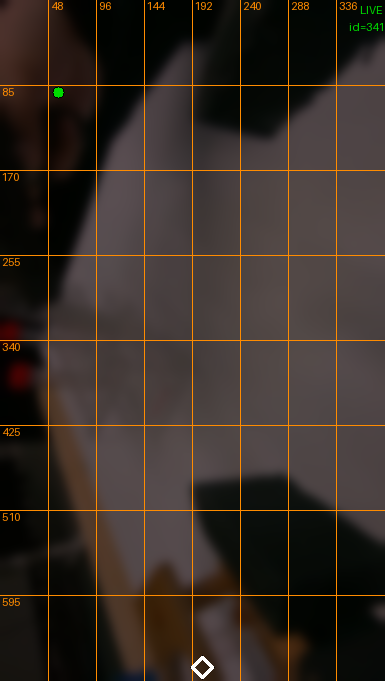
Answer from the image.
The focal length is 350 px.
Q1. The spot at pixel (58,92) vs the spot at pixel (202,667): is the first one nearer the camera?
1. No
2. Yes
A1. 1. No

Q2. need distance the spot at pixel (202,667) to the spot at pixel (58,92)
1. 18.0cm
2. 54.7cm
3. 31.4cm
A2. 3. 31.4cm

